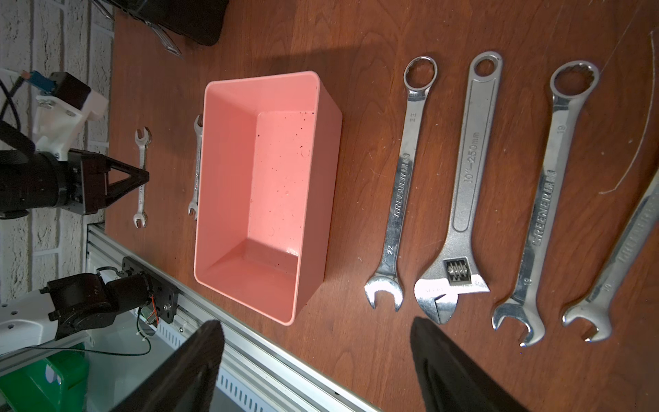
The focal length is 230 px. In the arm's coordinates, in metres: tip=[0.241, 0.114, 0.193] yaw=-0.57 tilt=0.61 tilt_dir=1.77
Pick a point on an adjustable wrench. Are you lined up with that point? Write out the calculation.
Adjustable wrench: pixel (451, 276)
Where the gripper would land if lowered straight down: (395, 247)
Gap right in the picture ≈ 0.055 m
Gap up in the picture ≈ -0.022 m
Picture right, in the arm's axes = (cos(yaw), sin(yaw)) = (cos(-0.57), sin(-0.57)) = (0.842, -0.540)
Picture up, in the arm's axes = (-sin(yaw), cos(yaw)) = (0.540, 0.842)
Move = gap right * picture right + gap up * picture up = 0.055 * (0.842, -0.540) + (-0.022) * (0.540, 0.842) = (0.034, -0.048) m
Target = tip + move = (0.241, 0.114) + (0.034, -0.048) = (0.275, 0.066) m
Distance to move = sqrt(0.034^2 + (-0.048)^2) = 0.059 m
Lined up (within 0.02 m)? 0.059 >= 0.02, so no
